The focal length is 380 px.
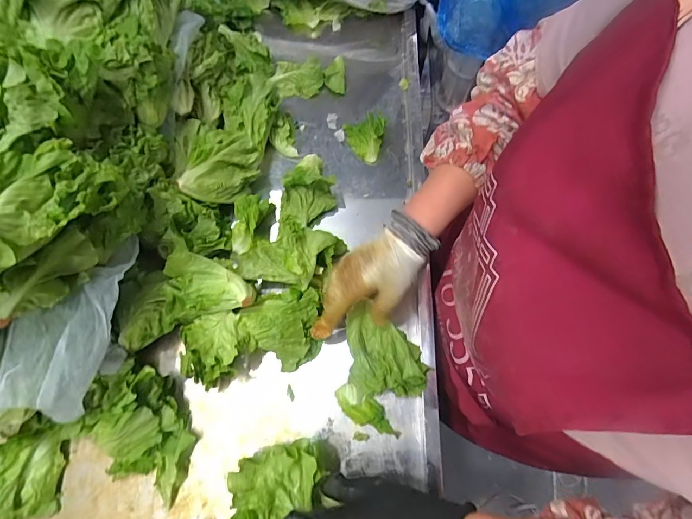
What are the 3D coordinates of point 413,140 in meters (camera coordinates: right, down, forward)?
(0.105, -0.186, 0.591)

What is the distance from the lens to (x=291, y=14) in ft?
2.189

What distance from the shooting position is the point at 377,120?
57.3cm

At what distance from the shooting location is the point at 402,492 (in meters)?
0.341

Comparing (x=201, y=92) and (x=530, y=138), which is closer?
(x=530, y=138)

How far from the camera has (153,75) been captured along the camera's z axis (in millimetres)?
455

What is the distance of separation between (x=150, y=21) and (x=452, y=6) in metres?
0.482

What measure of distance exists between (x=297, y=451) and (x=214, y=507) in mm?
145

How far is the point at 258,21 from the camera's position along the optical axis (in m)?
0.693

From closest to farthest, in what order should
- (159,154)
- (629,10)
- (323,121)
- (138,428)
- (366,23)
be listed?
1. (629,10)
2. (138,428)
3. (159,154)
4. (323,121)
5. (366,23)

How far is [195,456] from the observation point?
0.457m

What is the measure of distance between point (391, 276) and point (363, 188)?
0.679ft

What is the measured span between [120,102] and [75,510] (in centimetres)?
47.3

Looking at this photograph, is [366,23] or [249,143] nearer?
[249,143]

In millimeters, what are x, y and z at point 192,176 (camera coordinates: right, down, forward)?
(-201, -108, 491)

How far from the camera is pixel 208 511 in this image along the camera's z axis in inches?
17.03

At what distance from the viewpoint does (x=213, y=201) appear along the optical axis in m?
0.515

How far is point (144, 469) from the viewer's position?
0.438 metres

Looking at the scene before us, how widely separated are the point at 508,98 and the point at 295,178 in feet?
0.928

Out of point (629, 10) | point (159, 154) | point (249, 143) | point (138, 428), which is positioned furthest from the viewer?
point (249, 143)

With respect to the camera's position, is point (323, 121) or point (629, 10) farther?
point (323, 121)

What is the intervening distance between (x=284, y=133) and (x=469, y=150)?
302mm

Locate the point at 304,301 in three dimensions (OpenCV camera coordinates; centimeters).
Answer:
(-5.2, 5.3, 47.5)
